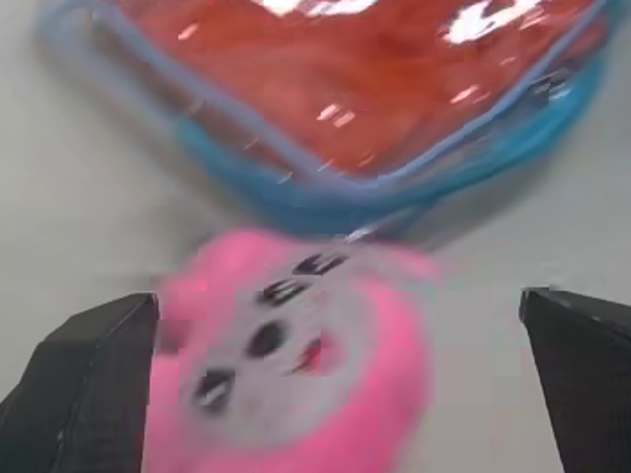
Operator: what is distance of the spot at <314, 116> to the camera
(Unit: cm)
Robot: roughly 25.8 cm
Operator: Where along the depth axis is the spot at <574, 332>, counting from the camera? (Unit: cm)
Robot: roughly 8.9 cm
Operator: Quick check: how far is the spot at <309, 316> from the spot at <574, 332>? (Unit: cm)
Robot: roughly 10.7 cm
